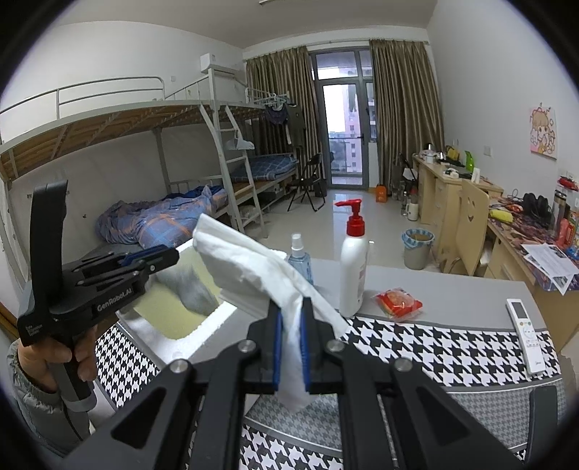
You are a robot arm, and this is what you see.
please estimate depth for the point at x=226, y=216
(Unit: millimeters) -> 2451 mm, roughly.
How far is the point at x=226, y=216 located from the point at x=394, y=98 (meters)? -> 3.082 m or so.
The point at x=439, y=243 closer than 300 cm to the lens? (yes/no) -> yes
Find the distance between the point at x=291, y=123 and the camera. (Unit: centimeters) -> Around 310.5 cm.
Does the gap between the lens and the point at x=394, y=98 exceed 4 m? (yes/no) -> no
